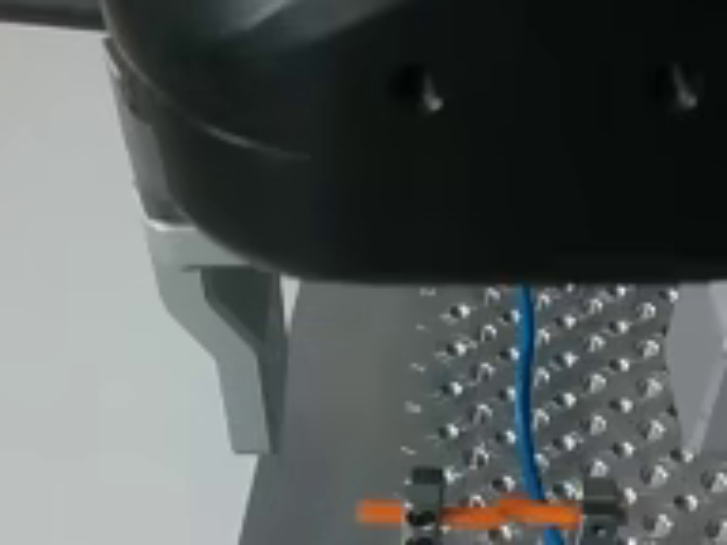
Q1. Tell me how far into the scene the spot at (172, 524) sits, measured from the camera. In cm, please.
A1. 39 cm

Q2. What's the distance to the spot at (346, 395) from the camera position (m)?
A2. 0.40 m

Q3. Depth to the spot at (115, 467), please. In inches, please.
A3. 16 in

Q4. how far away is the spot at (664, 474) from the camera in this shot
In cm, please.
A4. 38 cm

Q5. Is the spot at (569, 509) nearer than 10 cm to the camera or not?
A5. no

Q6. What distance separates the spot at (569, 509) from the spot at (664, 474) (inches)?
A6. 9 in

